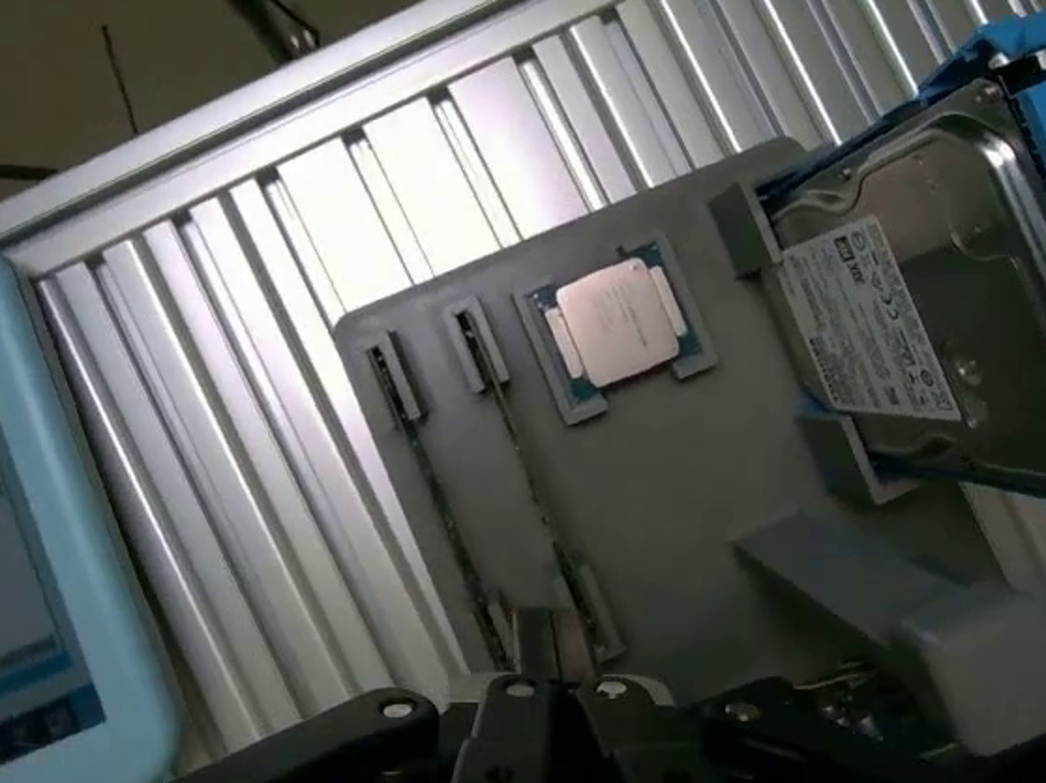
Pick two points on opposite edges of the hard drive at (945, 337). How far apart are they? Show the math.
Actual size ≈ 10.0 cm
Edge pixels: (868, 144), (1006, 488)
Size in pixels = √((1006 − 868)² + (488 − 144)²) = 371 px
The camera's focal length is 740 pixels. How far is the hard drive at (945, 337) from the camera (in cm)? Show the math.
Depth = focal length × actual size / size in pixels = 740 × 10.0 / 371 = 19.9 cm
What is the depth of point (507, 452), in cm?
29.6
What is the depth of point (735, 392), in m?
0.296
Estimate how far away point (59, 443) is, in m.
0.272
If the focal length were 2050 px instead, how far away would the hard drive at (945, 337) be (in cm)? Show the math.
Depth = focal length × actual size / size in pixels = 2050 × 10.0 / 371 = 55.3 cm
